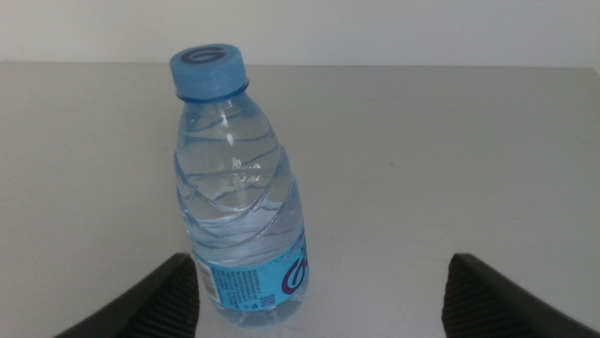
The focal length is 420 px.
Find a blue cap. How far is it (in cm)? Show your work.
Pixel: (207, 66)
Endpoints: (174, 80), (243, 64)
Size in pixels = √((243 - 174)² + (80 - 64)²) = 71 px
Real size ≈ 3.3 cm
Distance from the camera = focal length · real size / size in pixels = 420 · 3.3 / 71 = 19.5 cm
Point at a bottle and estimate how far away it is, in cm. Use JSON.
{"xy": [238, 196], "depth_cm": 20.0}
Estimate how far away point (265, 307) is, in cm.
24.1
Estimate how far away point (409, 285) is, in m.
0.280
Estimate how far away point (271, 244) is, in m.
0.218
